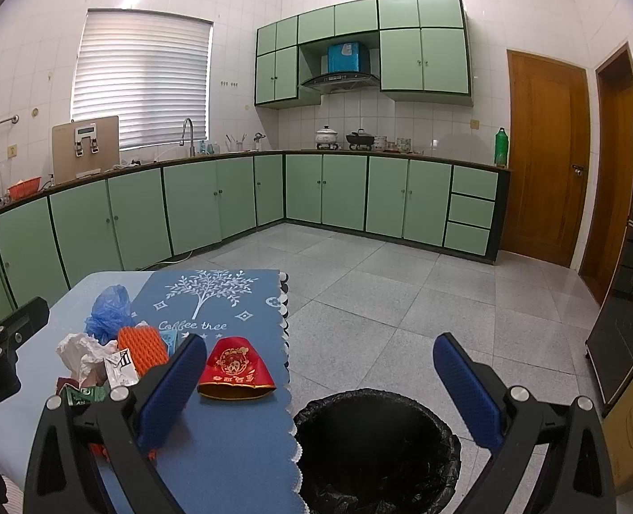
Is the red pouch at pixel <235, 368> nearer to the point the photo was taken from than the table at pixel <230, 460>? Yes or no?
no
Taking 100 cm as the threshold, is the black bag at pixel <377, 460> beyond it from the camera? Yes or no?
no
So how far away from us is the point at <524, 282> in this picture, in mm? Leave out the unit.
1575
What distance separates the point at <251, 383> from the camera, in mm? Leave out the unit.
296
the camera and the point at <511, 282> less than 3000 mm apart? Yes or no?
yes
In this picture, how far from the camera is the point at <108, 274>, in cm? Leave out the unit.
59.6
